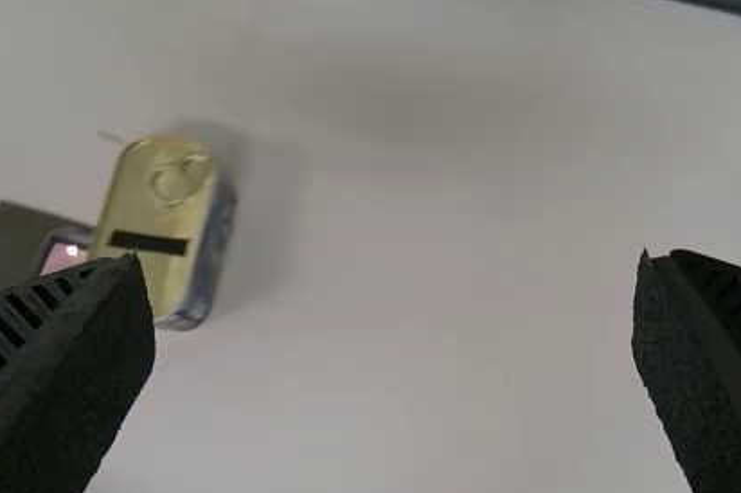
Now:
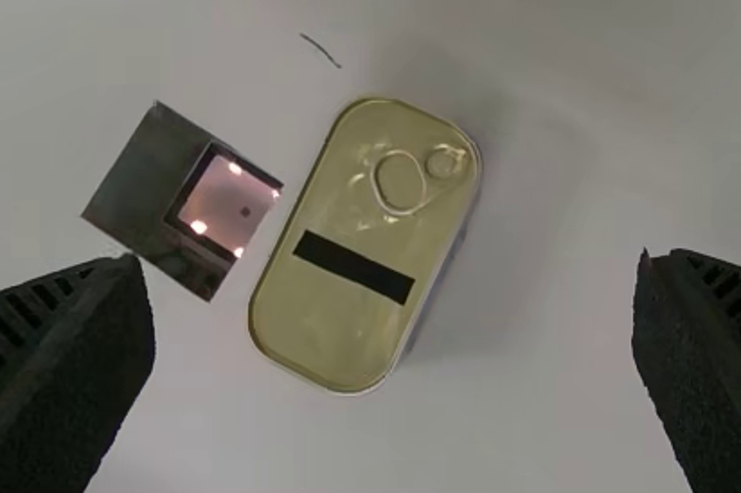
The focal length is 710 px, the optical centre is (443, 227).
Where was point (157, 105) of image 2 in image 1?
[1, 203]
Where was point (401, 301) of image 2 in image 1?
[182, 254]
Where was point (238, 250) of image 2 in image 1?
hidden
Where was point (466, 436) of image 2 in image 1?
[264, 355]
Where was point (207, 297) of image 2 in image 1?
hidden
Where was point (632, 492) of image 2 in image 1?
[383, 356]
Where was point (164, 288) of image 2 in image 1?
hidden
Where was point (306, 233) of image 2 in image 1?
[114, 232]
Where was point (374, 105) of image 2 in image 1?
[142, 145]
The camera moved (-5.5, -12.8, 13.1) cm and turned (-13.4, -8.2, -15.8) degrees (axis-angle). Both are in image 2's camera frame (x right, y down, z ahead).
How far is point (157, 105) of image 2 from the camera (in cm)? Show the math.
Same point in image 1: (1, 203)
Lens distortion: small
Without the rotation = (1, 203) rotated by (13.4, 8.2, 15.8) degrees = (156, -63)
Disparity in y = -63 - 105 = -168 px
Pixels from centre = -63 - 227 = -290 px
Depth = (focal length * move down - pixels from centre * move ahead) / disparity = (710 * (-12.8) - (-290) * 13.1) / (-168) = (-9088 - (-3799)) / (-168) = -5289 / (-168) = 31.5 cm
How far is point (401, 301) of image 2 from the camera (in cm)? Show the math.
Same point in image 1: (182, 254)
Lens distortion: small
Without the rotation = (182, 254) rotated by (13.4, 8.2, 15.8) degrees = (311, 32)
Disparity in y = 32 - 301 = -269 px
Pixels from centre = 32 - 227 = -195 px
Depth = (focal length * move down - pixels from centre * move ahead) / disparity = (710 * (-12.8) - (-195) * 13.1) / (-269) = (-9088 - (-2554.5)) / (-269) = -6533.5 / (-269) = 24.3 cm
